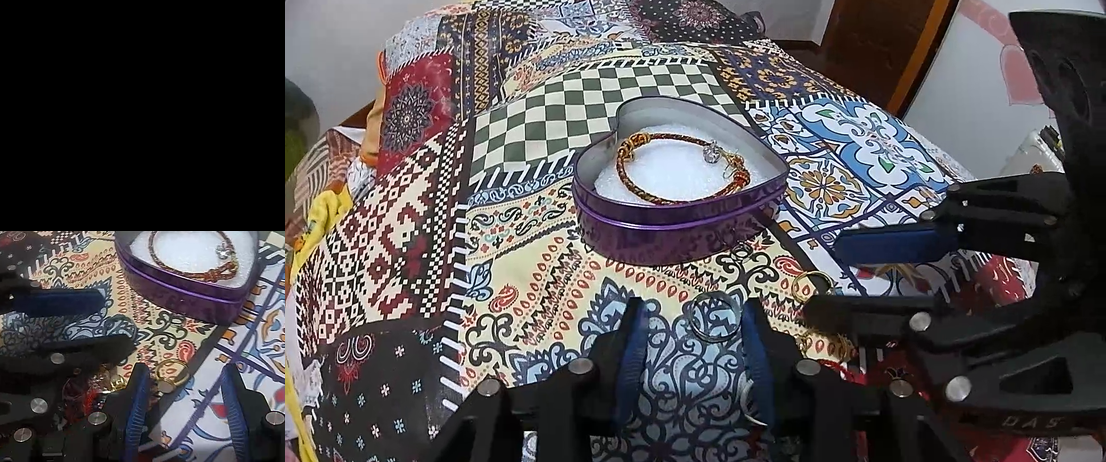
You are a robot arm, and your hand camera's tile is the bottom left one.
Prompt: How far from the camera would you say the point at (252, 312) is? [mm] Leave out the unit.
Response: 151

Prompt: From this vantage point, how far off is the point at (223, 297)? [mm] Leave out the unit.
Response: 131

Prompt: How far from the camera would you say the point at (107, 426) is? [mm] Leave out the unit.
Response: 80

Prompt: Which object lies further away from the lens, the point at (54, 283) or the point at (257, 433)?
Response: point at (54, 283)

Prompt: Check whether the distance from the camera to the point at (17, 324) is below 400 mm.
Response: Yep.

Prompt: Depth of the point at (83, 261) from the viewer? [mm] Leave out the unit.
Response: 208

